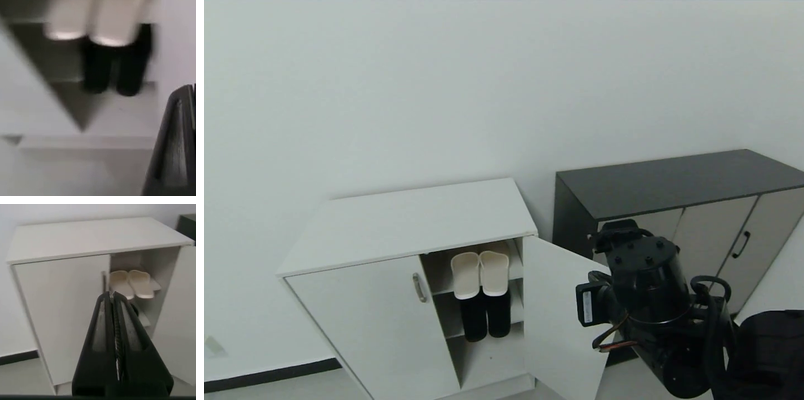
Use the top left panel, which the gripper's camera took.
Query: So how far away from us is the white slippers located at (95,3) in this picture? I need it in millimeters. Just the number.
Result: 574
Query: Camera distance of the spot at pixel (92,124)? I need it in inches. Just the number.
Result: 39.2
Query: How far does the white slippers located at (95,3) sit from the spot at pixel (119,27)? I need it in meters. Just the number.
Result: 0.067
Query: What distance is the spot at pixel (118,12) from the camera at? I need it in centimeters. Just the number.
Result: 55.8
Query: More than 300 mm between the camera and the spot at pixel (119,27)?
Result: yes
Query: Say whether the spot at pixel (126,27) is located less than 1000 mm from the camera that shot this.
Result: yes
